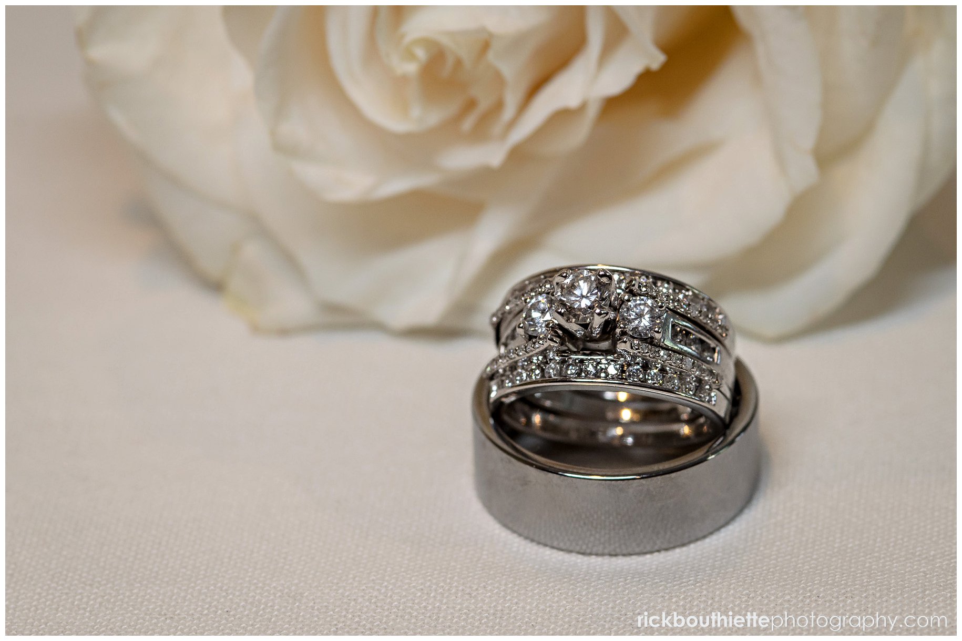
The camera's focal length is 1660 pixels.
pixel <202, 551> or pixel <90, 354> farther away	Pixel <90, 354>
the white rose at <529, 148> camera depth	154 mm
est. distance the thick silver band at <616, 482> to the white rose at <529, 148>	33 mm
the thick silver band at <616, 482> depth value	140 mm
